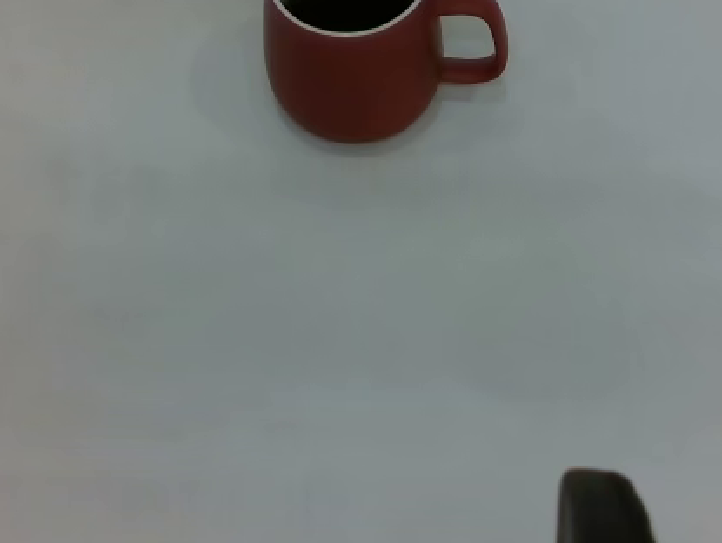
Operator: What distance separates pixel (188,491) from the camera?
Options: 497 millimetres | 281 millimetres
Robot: 497 millimetres
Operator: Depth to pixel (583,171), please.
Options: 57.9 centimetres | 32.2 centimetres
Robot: 57.9 centimetres
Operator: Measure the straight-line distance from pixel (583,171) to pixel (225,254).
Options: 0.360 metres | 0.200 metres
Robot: 0.200 metres
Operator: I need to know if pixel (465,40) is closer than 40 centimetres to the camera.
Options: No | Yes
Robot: No
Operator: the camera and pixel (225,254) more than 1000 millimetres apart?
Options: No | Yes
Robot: No
